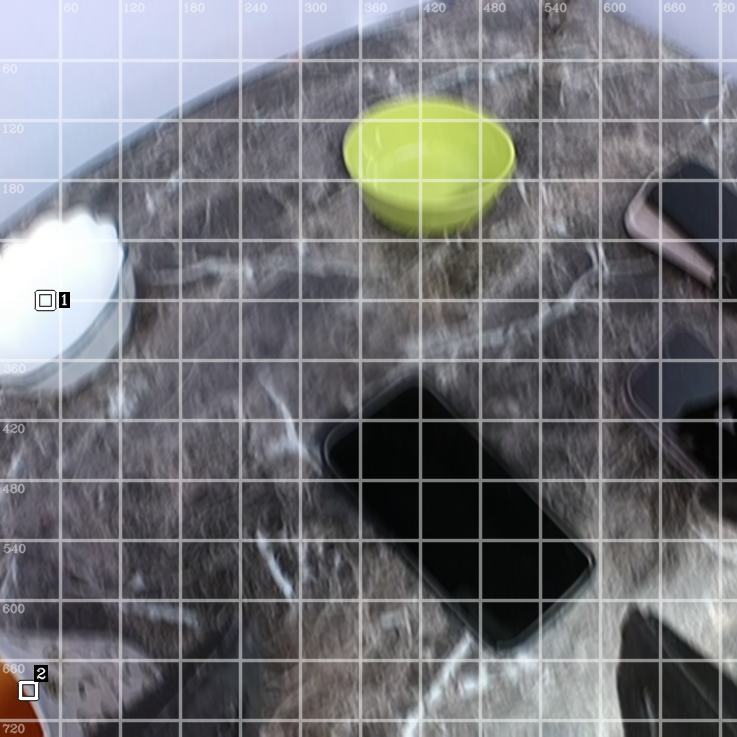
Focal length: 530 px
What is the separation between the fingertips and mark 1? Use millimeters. Approx. 372 mm.
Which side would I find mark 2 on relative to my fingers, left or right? Left.
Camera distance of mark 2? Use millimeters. Approx. 119 mm.
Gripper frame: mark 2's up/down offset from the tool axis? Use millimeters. 60 mm down.
